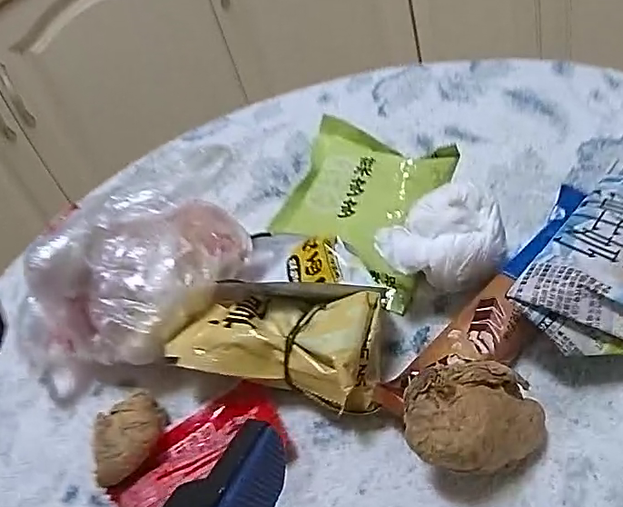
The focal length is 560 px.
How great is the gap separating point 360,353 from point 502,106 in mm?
168

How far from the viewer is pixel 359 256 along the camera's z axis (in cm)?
22.4

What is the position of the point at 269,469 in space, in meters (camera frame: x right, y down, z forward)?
(-0.010, 0.044, 0.110)

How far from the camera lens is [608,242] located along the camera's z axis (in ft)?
0.544

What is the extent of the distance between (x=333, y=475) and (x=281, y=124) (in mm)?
211

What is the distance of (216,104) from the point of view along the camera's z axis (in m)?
1.180

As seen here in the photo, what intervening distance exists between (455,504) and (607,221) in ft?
0.356

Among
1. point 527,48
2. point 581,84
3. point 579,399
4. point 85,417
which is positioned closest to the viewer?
point 579,399

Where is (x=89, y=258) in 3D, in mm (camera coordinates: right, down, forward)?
(-89, 1, 211)

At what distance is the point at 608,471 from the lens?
0.476 ft

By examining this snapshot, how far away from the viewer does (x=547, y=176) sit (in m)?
0.235

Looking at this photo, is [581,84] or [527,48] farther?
[527,48]

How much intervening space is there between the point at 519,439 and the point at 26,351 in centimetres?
24.0

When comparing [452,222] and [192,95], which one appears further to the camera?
[192,95]

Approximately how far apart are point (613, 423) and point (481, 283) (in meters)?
0.072

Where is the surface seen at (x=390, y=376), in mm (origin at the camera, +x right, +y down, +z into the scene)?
(27, 44, 194)

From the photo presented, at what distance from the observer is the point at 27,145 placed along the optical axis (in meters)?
1.021

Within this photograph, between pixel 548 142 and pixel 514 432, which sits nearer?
pixel 514 432

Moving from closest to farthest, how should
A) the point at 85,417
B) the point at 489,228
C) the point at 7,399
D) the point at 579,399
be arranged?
the point at 579,399
the point at 489,228
the point at 85,417
the point at 7,399

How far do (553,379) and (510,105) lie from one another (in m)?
0.161

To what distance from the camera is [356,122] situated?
304 millimetres

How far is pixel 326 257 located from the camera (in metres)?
0.219

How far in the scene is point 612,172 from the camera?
22.4 centimetres
